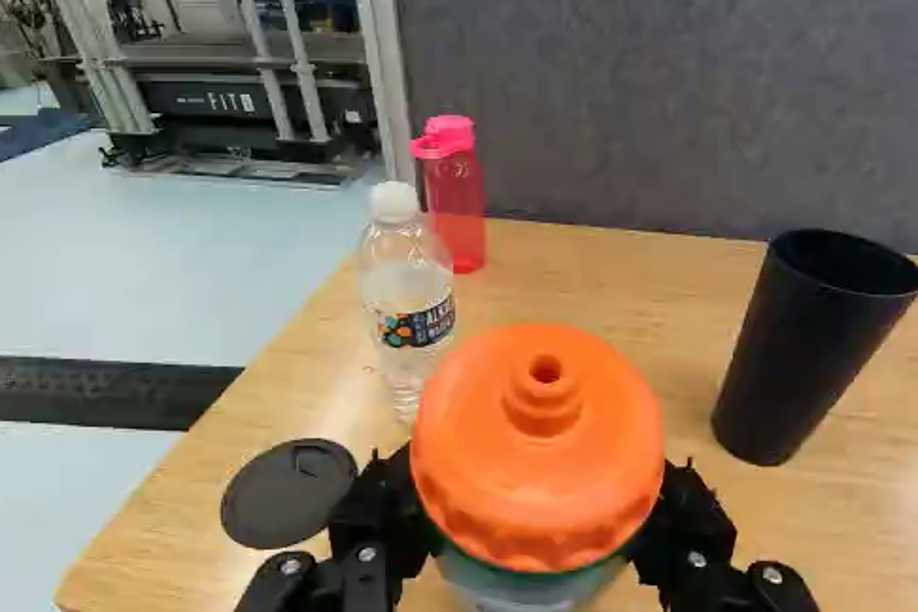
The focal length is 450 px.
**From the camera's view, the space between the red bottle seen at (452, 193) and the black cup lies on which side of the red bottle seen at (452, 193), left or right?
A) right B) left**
A

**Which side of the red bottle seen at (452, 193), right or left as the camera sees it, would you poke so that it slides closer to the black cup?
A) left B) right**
A

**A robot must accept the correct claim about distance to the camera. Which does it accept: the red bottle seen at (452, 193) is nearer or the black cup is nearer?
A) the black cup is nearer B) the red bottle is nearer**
A

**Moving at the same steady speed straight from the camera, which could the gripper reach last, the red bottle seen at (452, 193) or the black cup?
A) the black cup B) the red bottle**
B

